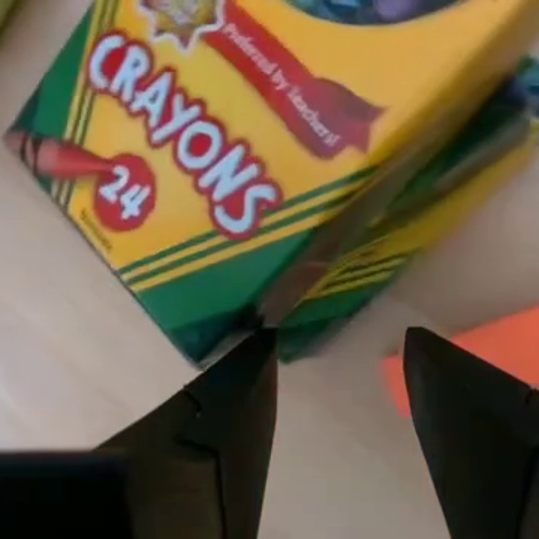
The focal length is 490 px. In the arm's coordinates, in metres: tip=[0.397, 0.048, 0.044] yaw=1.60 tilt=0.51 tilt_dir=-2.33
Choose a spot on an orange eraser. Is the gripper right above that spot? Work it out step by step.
Orange eraser: pixel (533, 343)
Where the gripper would land: (392, 322)
Offset right in the image: about 0.041 m
Offset up in the image: about -0.003 m
Image right, in the arm's axes = (cos(yaw), sin(yaw)) = (cos(1.60), sin(1.60)) = (-0.029, 1.000)
Image up, in the arm's axes = (-sin(yaw), cos(yaw)) = (-1.000, -0.029)
Move = offset right * image right + offset up * image up = 0.041 * (-0.029, 1.000) + (-0.003) * (-1.000, -0.029) = (0.002, 0.041) m
New position = tip + move = (0.397, 0.048) + (0.002, 0.041) = (0.399, 0.089) m
Length of the move = sqrt(0.002^2 + 0.041^2) = 0.041 m
Lined up (within 0.02 m)? 0.041 >= 0.02, so no
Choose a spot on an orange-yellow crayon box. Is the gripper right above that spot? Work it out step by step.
Orange-yellow crayon box: pixel (234, 125)
Where the gripper would land: (392, 322)
Offset right in the image: about -0.014 m
Offset up in the image: about 0.043 m
Image right, in the arm's axes = (cos(yaw), sin(yaw)) = (cos(1.60), sin(1.60)) = (-0.029, 1.000)
Image up, in the arm's axes = (-sin(yaw), cos(yaw)) = (-1.000, -0.029)
Move = offset right * image right + offset up * image up = -0.014 * (-0.029, 1.000) + 0.043 * (-1.000, -0.029) = (-0.043, -0.015) m
New position = tip + move = (0.397, 0.048) + (-0.043, -0.015) = (0.354, 0.033) m
Length of the move = sqrt((-0.043)^2 + (-0.015)^2) = 0.046 m
Lined up (within 0.02 m)? 0.046 >= 0.02, so no
